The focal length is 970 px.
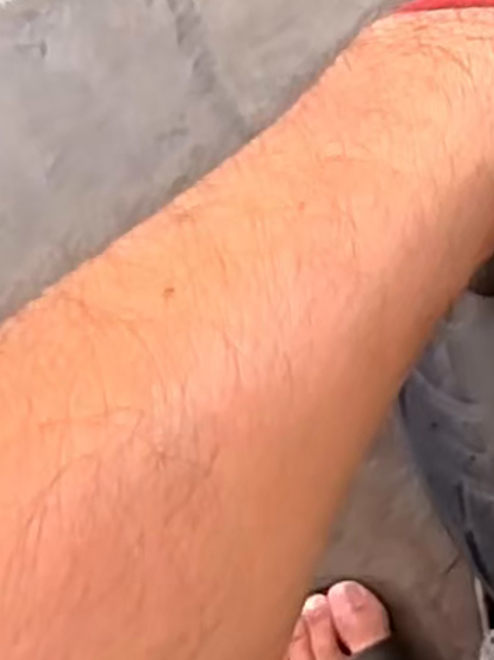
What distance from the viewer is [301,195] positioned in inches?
6.79

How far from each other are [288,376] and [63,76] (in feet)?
1.670

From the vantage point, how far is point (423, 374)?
0.368 m

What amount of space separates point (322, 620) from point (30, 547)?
445 mm

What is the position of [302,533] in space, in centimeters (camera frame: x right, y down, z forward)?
(0.9, 3.3, 15.6)

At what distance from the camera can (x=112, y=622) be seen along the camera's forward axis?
128 mm

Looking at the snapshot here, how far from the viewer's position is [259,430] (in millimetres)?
148

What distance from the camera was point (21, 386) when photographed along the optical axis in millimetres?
139

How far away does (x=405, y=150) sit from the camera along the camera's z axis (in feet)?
0.588

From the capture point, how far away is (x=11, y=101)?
24.16 inches

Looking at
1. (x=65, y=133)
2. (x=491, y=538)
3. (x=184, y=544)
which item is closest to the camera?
(x=184, y=544)

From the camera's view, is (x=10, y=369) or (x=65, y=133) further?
(x=65, y=133)

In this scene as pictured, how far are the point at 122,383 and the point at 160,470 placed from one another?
0.56 inches

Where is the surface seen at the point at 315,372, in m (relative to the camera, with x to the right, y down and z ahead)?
(0.011, 0.007, 0.156)

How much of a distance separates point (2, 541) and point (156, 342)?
0.129ft

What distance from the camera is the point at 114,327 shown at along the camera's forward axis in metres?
0.150

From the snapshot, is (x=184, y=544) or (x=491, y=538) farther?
(x=491, y=538)

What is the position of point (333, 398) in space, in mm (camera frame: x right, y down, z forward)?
(14, 11, 159)

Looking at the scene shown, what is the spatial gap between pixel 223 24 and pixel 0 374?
0.520 metres

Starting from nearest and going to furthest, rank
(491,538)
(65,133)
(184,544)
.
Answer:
1. (184,544)
2. (491,538)
3. (65,133)

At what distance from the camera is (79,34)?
620mm
